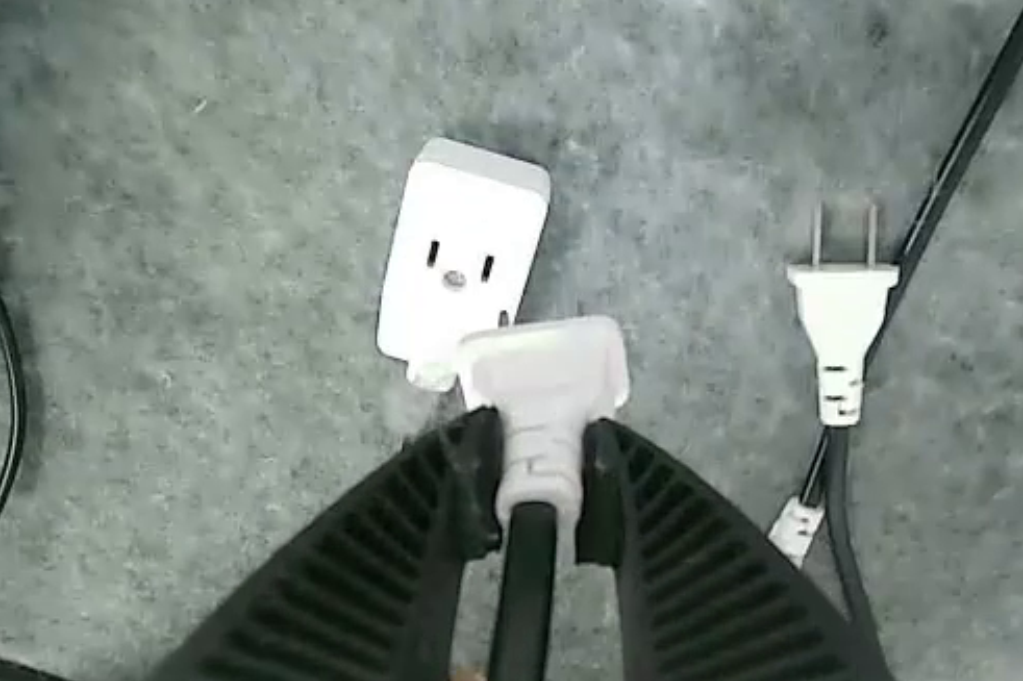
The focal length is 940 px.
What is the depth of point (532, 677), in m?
0.10
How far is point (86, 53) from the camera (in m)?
0.21
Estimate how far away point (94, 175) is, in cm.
21.9
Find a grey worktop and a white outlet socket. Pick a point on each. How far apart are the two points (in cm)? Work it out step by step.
Grey worktop: at (236, 109), depth ≈ 21.3 cm
White outlet socket: at (459, 259), depth ≈ 20.4 cm
Offset across the image ≈ 6.2 cm
Depth offset = 21.3 − 20.4 = 0.9 cm
Distance = √(offset across the image² + depth offset²) = √(6.2² + 0.9²) = 6.3 cm
